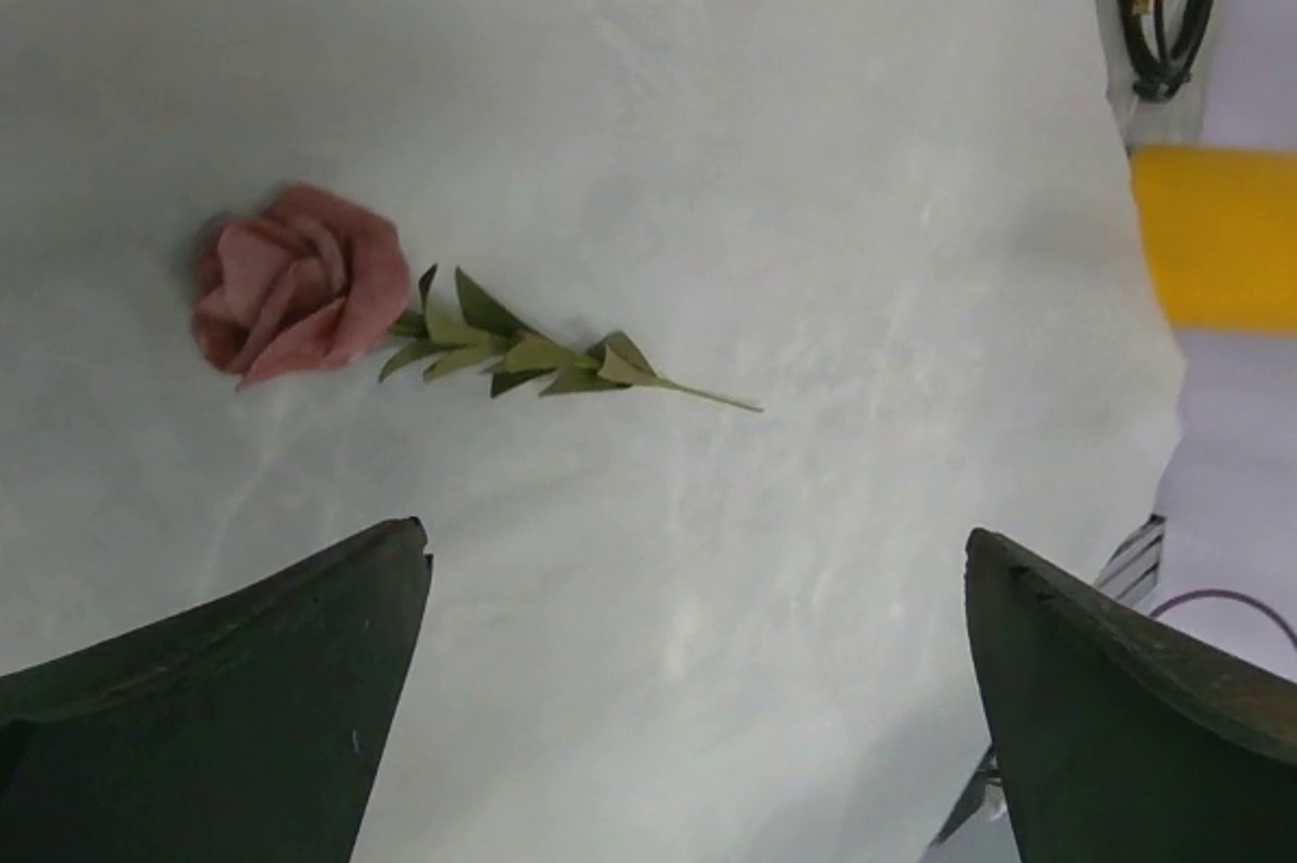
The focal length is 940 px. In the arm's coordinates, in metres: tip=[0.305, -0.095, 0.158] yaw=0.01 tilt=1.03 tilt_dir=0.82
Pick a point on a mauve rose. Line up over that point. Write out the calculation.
Mauve rose: pixel (306, 275)
Spot straight below the gripper: (283, 416)
Offset right in the picture: about -0.007 m, ignoring height (the point only appears right of the landing spot because of the viewpoint)
Offset up in the picture: about 0.038 m
Picture right, in the arm's axes = (cos(yaw), sin(yaw)) = (cos(0.01), sin(0.01)) = (1.000, 0.010)
Picture up, in the arm's axes = (-sin(yaw), cos(yaw)) = (-0.010, 1.000)
Move = offset right * picture right + offset up * picture up = -0.007 * (1.000, 0.010) + 0.038 * (-0.010, 1.000) = (-0.007, 0.038) m
New position = tip + move = (0.305, -0.095) + (-0.007, 0.038) = (0.298, -0.057) m
Length of the move = sqrt((-0.007)^2 + 0.038^2) = 0.039 m
Lined up to begin with (within 0.02 m)? 0.039 >= 0.02, so no
